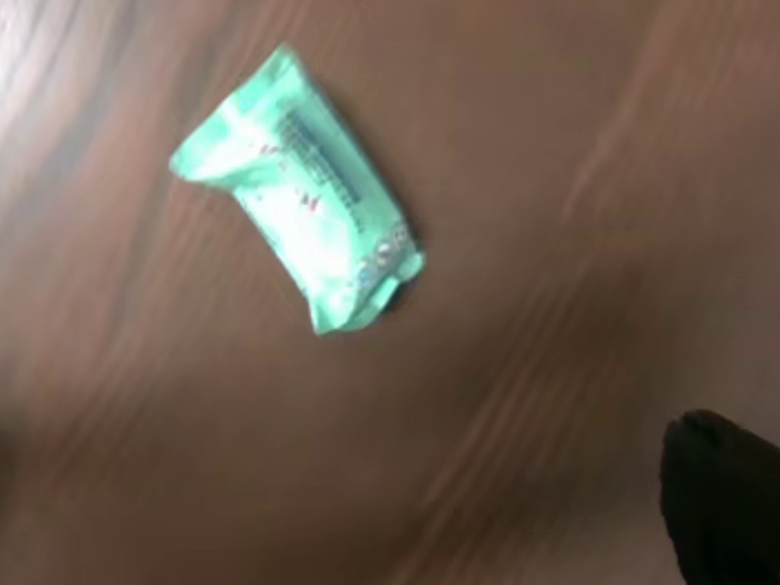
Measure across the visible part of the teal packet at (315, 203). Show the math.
True size ≈ 11.9 cm
Endpoints: (224, 101), (394, 292)
Apparent size = √((394 − 224)² + (292 − 101)²) = 256 px
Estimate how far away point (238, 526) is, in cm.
36.9
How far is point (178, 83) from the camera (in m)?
0.343
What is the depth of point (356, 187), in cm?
32.5
